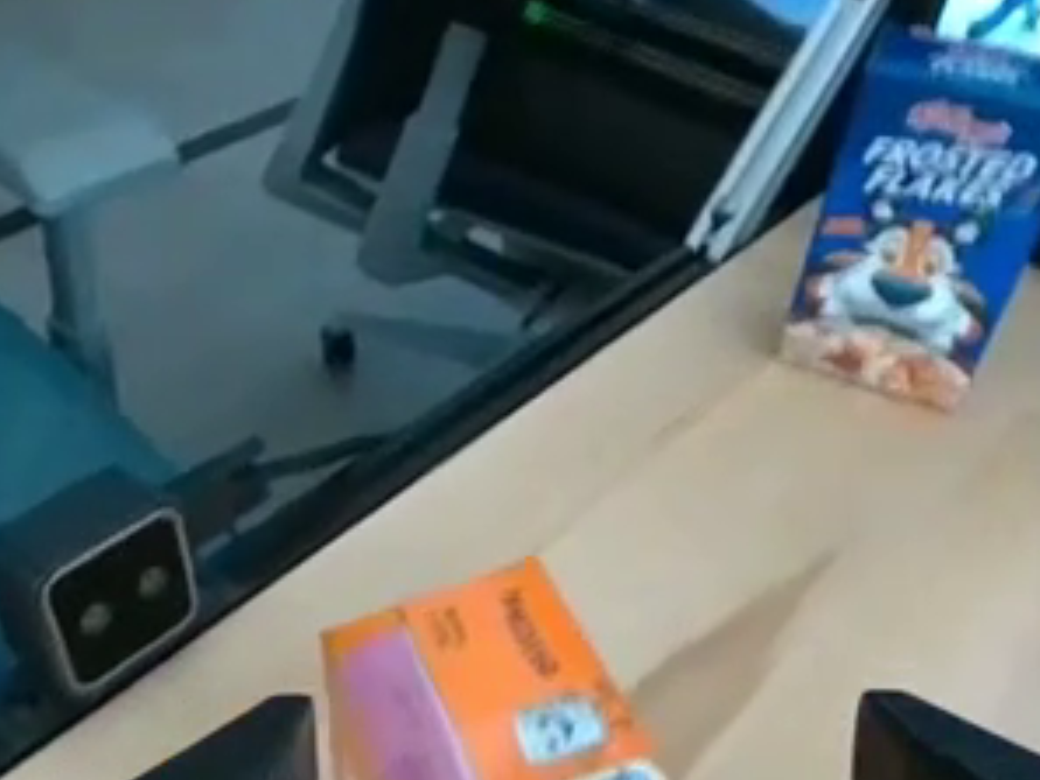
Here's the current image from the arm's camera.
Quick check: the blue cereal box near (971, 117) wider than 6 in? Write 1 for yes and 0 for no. 0
